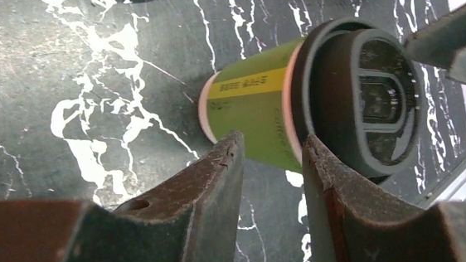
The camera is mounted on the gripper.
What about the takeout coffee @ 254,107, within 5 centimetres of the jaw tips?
Yes
